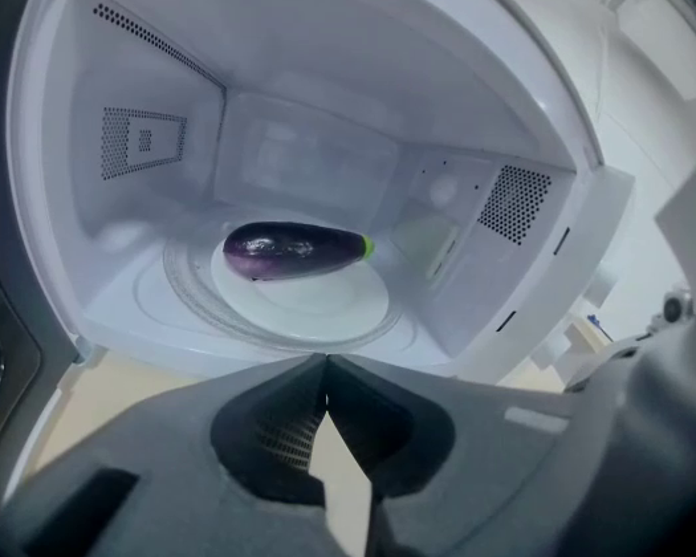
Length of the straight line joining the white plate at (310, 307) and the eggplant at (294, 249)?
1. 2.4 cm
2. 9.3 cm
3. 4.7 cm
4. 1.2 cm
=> 3.
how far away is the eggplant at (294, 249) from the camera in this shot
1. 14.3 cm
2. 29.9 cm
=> 1.
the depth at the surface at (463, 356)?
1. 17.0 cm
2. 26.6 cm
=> 1.
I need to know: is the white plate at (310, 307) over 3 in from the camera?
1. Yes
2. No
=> 1.
